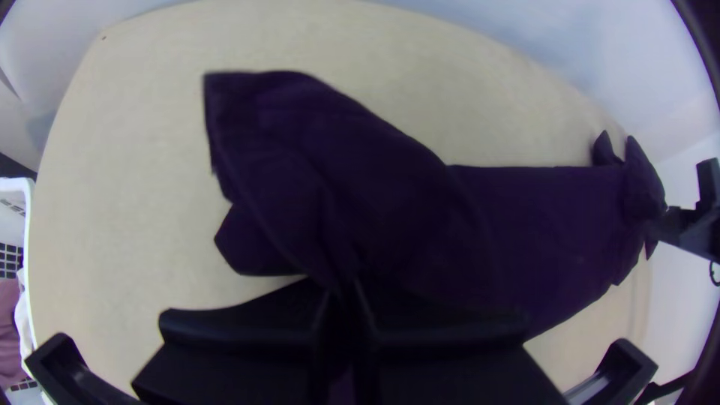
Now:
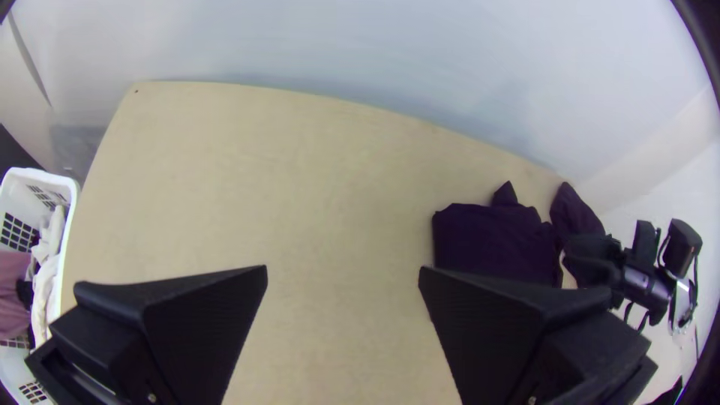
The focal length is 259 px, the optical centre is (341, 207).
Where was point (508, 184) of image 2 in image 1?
[603, 135]
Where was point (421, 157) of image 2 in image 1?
[525, 91]
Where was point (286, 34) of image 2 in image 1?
out of view
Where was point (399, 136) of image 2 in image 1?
[495, 61]
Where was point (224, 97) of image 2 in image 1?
[231, 9]
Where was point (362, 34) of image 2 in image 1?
out of view
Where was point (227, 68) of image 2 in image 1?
out of view
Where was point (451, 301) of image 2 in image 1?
on the gripper
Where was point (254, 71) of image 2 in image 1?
out of view
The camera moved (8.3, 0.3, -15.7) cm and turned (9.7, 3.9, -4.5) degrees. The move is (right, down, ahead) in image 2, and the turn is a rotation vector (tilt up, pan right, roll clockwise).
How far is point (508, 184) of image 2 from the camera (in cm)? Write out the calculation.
Match in image 1: (603, 135)
Lens distortion: too large to triangulate
Depth by eye: about 42.3 cm
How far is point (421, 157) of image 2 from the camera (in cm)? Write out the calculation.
Match in image 1: (525, 91)
Lens distortion: too large to triangulate
Depth by eye: about 43.1 cm
